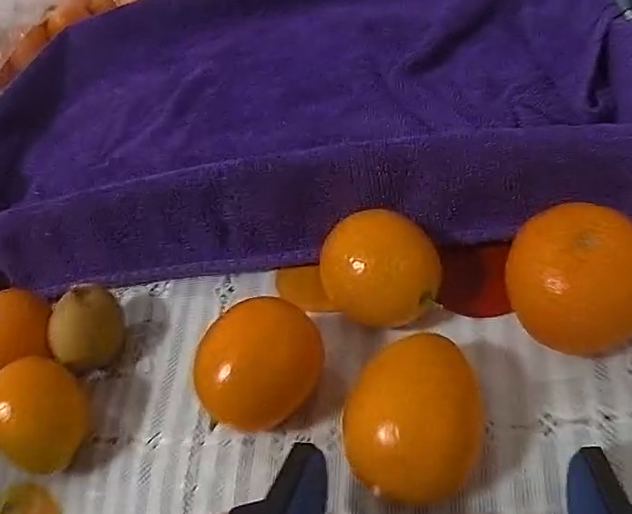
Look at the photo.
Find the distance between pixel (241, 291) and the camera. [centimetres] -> 18.3 centimetres or so.
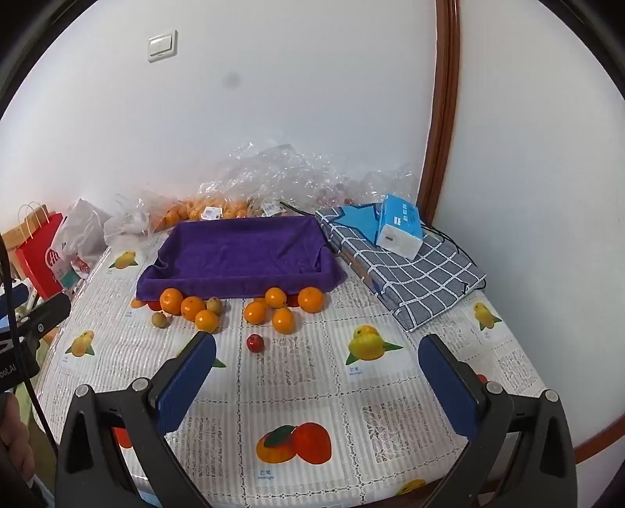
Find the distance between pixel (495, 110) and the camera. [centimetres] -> 37.4 centimetres or so.
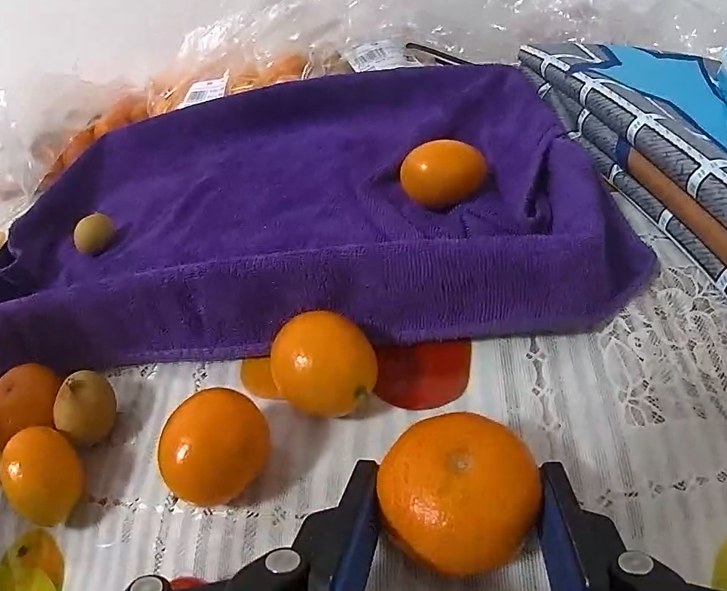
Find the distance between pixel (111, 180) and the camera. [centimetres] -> 31.7 centimetres or so.
